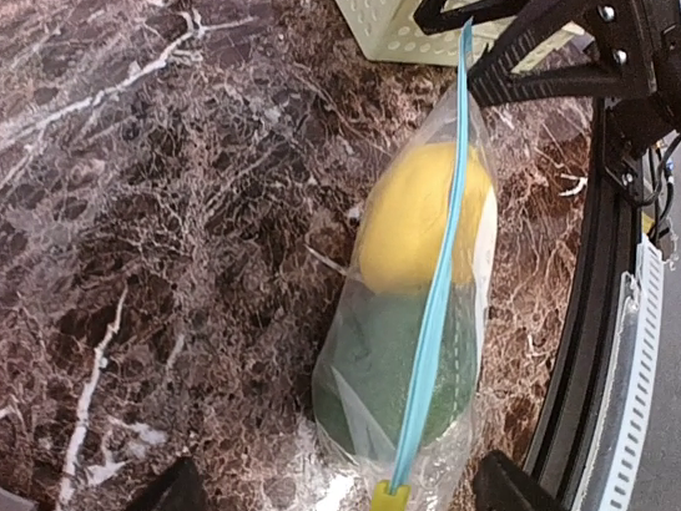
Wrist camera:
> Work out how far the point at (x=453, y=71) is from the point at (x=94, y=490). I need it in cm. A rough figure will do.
38cm.
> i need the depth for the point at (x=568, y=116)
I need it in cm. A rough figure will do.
38cm.
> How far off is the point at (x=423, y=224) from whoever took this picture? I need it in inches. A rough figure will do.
7in.
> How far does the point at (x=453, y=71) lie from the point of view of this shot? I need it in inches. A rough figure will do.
13in.
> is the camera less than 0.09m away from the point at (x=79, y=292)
Nope.
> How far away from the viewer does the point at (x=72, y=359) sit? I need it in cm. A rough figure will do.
17cm.
